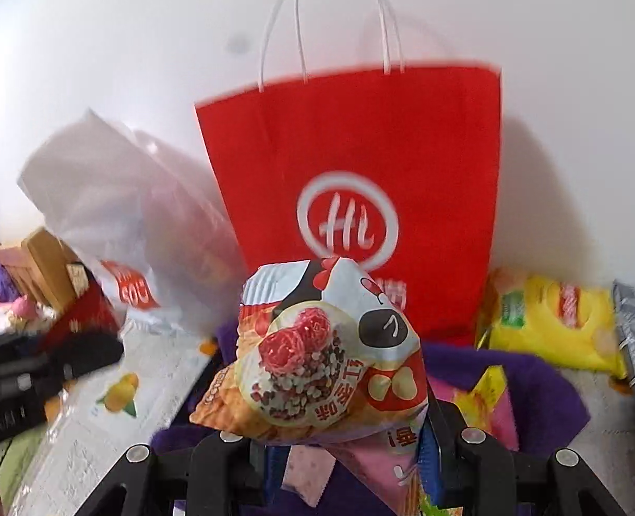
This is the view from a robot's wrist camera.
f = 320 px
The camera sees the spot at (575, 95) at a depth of 21.1 cm.
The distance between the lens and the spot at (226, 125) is 23.0 cm.
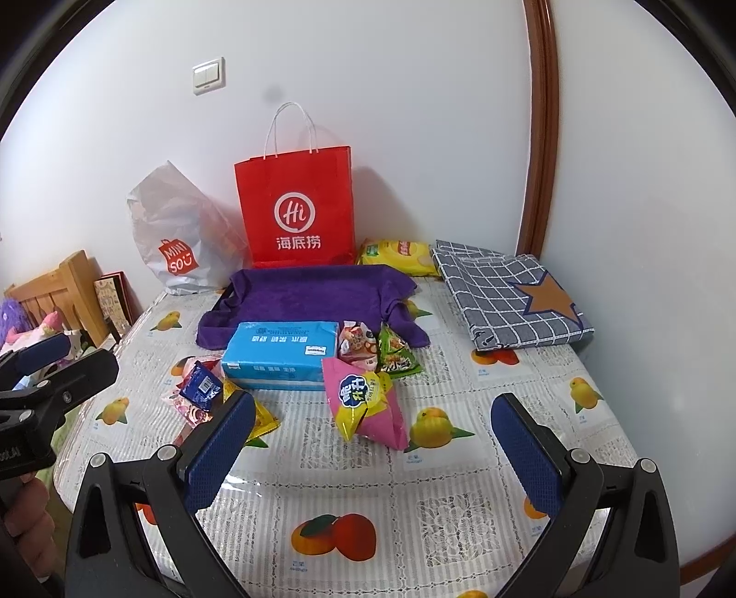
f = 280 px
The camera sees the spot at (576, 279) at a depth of 50.1 cm.
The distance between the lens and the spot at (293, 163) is 45.3 cm.
